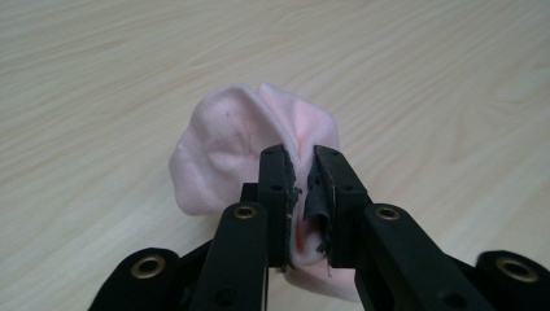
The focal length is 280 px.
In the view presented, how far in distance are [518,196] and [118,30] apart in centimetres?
35.1

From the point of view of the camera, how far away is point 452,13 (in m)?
0.30

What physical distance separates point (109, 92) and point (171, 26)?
86mm

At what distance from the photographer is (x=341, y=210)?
7.6cm

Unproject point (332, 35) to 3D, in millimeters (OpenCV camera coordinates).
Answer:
(55, -115, 269)

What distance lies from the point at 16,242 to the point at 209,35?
206 mm

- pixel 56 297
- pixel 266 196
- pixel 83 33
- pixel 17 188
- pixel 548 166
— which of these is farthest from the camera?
pixel 83 33

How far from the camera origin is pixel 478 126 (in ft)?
0.77

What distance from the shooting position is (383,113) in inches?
9.10

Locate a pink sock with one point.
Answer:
[239, 145]

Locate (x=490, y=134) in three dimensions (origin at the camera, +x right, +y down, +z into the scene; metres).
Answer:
(0.179, -0.018, 0.231)

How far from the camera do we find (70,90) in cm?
21.5

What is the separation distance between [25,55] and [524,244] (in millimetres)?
400

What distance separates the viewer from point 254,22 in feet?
0.88

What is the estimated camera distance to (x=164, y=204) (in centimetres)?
18.2

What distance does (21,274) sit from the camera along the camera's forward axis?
0.16m

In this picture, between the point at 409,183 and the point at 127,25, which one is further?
the point at 127,25

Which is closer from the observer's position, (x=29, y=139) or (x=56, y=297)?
(x=56, y=297)
